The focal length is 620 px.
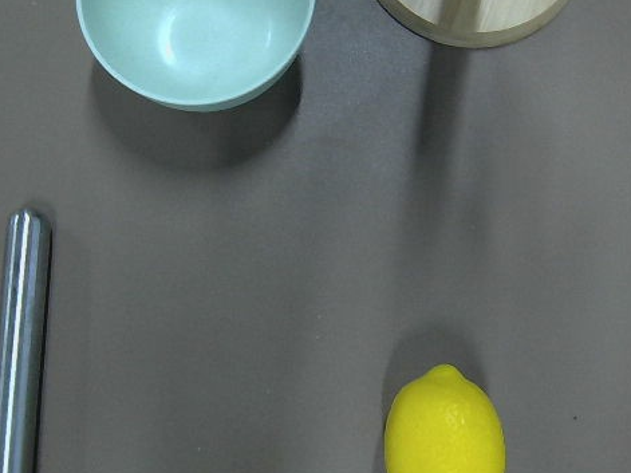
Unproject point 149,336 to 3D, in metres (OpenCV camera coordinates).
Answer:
(-0.101, 0.061, 0.376)

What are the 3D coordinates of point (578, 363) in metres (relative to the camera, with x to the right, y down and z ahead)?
(0.159, 0.077, 0.373)

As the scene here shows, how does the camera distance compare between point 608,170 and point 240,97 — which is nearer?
point 240,97

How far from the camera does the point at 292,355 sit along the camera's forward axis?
1.227 ft

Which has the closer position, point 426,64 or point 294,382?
point 294,382

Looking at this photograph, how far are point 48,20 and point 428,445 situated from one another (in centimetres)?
35.2

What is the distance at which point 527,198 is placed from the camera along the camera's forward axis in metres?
0.389

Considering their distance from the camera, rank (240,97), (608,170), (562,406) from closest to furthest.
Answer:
(240,97), (562,406), (608,170)

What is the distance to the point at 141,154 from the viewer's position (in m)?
0.395

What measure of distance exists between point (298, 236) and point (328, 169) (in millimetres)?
47

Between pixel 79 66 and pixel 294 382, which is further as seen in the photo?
pixel 79 66

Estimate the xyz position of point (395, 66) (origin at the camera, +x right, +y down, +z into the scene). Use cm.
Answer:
(5.2, -11.0, 40.4)

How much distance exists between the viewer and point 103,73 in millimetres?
404

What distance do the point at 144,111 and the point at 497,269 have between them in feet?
0.801

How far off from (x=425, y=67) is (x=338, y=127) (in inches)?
2.72

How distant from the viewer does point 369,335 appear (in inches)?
14.80

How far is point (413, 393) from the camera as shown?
326mm

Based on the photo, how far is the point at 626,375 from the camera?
0.371 m

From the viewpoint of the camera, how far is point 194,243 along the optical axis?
15.18 inches

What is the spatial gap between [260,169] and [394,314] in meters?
0.123

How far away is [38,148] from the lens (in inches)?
15.58

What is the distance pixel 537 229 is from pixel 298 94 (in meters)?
0.174

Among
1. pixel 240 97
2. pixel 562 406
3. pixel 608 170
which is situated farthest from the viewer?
pixel 608 170
